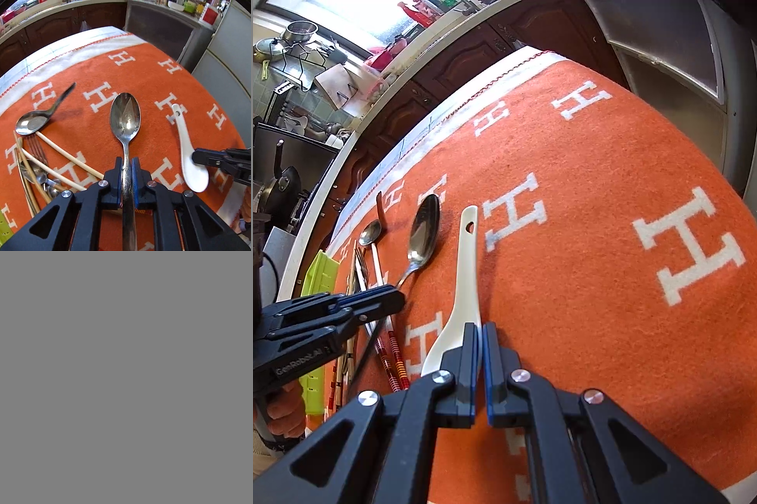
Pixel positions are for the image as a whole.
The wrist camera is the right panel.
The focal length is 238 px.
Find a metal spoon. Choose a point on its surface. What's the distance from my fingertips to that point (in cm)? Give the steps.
Where the fingertips would meet: pixel (480, 332), depth ≈ 12.9 cm
Metal spoon: pixel (423, 232), depth ≈ 19.4 cm
Ahead = object depth − fingertip depth = 19.4 − 12.9 = 6.5 cm
Right of the fingertips ≈ -4.7 cm
Down from the fingertips ≈ -6.6 cm
Total distance = √(ahead² + right² + down²) = √(6.5² + (-4.7)² + (-6.6)²) = 10.4 cm
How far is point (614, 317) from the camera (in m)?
0.090
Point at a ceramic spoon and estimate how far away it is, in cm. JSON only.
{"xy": [463, 279], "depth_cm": 13.5}
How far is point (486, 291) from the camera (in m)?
0.144
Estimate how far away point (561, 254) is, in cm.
11.9
